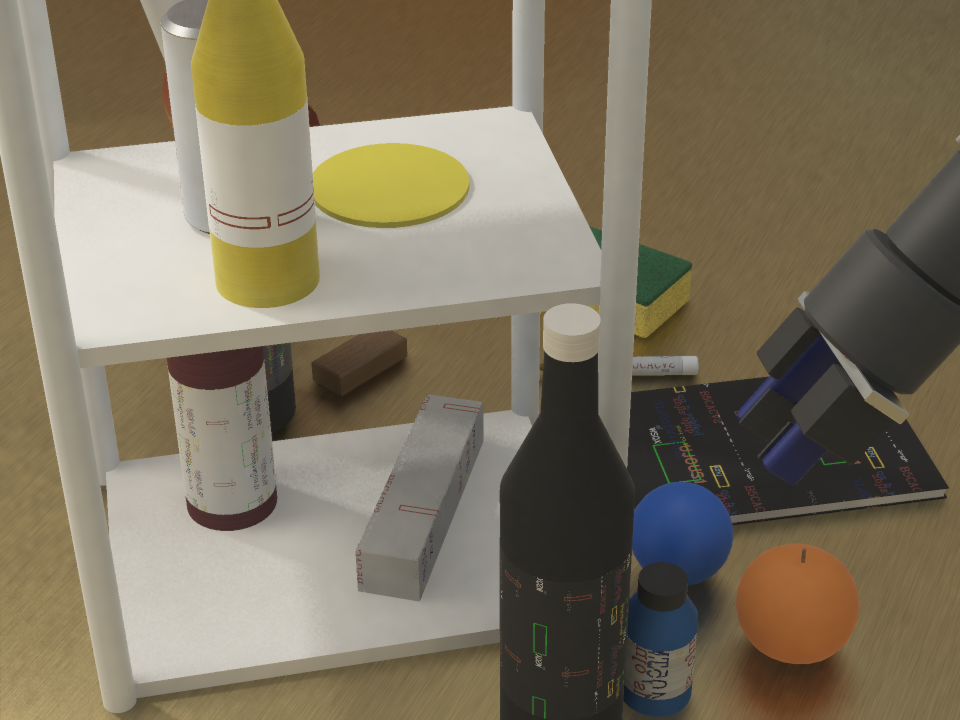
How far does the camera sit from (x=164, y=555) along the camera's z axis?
1.202 meters

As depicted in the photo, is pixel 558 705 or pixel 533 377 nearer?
pixel 558 705

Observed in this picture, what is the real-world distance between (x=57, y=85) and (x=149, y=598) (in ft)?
1.117

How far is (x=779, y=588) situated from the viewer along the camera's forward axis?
1093 mm

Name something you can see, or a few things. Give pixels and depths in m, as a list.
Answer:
- box (420, 498): 1.192 m
- coaster (389, 185): 1.091 m

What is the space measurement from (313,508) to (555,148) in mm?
584

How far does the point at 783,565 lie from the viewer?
110.3cm

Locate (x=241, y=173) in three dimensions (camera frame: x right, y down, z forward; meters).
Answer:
(-0.127, -0.100, 0.937)

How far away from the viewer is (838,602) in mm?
1092

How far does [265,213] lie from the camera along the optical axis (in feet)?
3.123

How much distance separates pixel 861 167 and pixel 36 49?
860 millimetres

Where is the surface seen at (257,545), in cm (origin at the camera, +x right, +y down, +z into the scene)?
(-15.3, 12.8, 121.0)

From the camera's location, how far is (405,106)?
1772 millimetres

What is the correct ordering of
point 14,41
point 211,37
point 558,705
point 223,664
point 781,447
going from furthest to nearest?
point 223,664 → point 558,705 → point 211,37 → point 14,41 → point 781,447

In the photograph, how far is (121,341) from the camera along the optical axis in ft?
3.153

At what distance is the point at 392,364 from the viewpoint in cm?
140.2

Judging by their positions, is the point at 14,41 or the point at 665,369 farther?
the point at 665,369

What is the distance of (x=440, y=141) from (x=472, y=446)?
0.238 m
